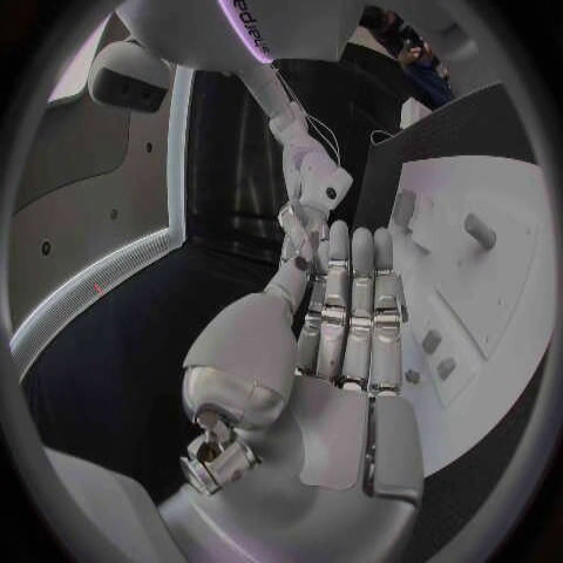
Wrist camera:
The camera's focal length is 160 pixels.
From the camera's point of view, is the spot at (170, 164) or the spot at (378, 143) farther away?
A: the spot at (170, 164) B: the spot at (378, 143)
A
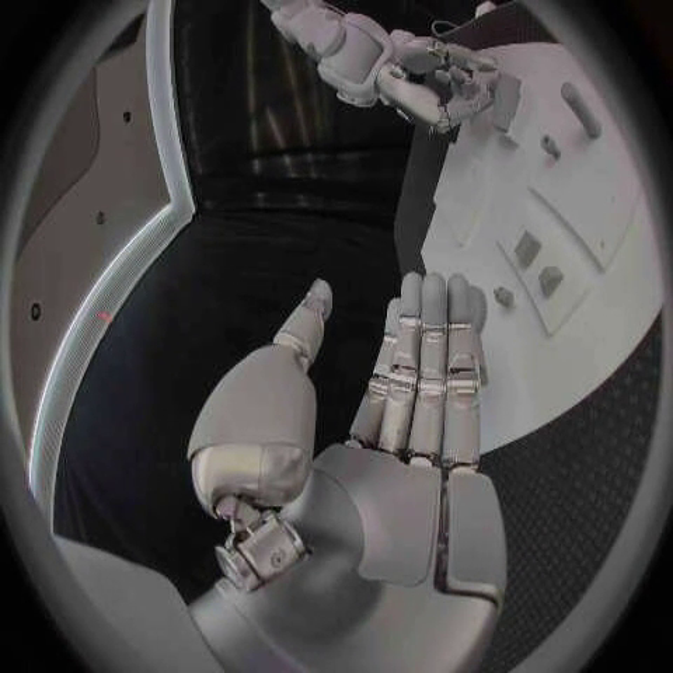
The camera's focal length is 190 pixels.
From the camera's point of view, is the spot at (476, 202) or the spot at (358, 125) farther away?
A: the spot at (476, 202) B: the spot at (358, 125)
B
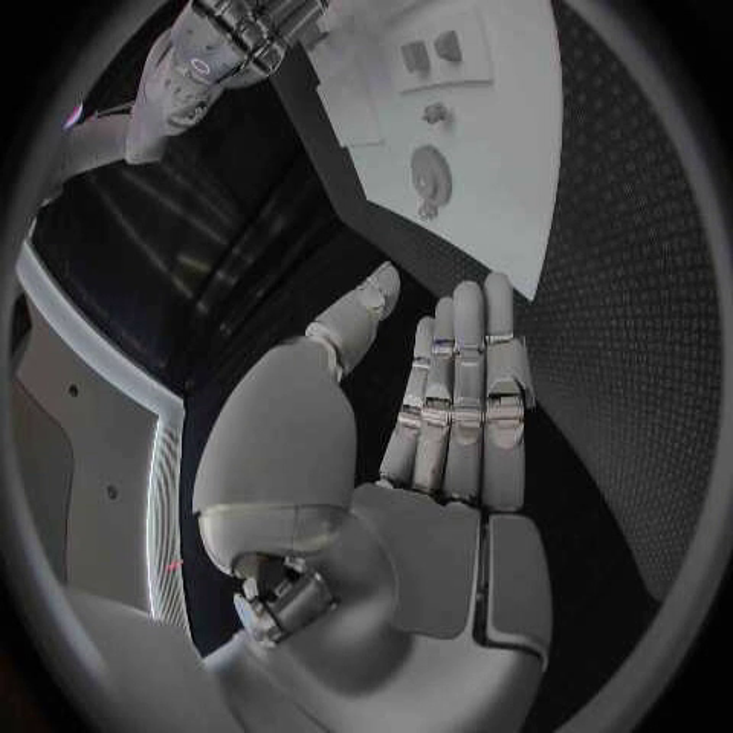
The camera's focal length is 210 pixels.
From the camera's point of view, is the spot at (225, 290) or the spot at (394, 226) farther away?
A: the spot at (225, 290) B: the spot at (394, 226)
A
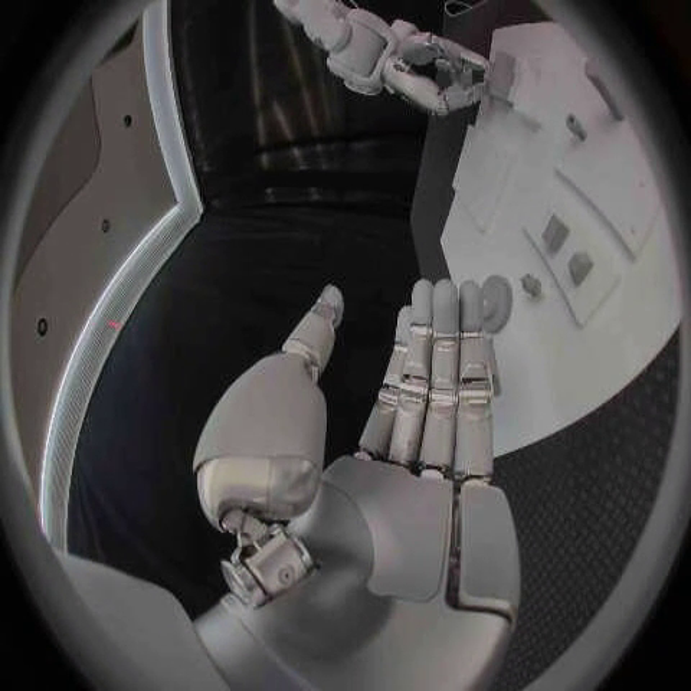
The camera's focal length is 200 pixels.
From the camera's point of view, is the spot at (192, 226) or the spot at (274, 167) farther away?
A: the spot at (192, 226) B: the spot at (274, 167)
A
